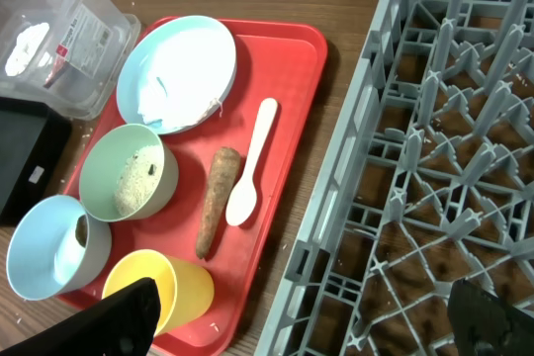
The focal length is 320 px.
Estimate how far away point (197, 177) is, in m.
0.391
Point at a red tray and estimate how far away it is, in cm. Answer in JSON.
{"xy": [281, 48], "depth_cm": 41.7}
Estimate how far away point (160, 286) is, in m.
0.312
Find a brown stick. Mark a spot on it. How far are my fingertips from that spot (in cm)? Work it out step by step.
Where the fingertips would meet: pixel (302, 294), depth ≈ 9.5 cm
Brown stick: pixel (225, 161), depth ≈ 35.5 cm
Ahead = object depth - fingertip depth = 35.5 - 9.5 = 26.0 cm
Right of the fingertips ≈ -8.5 cm
Down from the fingertips ≈ -5.2 cm
Distance = √(ahead² + right² + down²) = √(26.0² + (-8.5)² + (-5.2)²) = 27.8 cm
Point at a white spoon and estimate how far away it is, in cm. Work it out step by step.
Pixel: (241, 202)
Opposite edges: (233, 226), (276, 100)
Apparent size = √((276 - 233)² + (226 - 100)²) = 133 px
Real size ≈ 15.6 cm
Distance = focal length · real size / apparent size = 320 · 15.6 / 133 = 37.5 cm
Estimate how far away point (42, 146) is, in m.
0.440
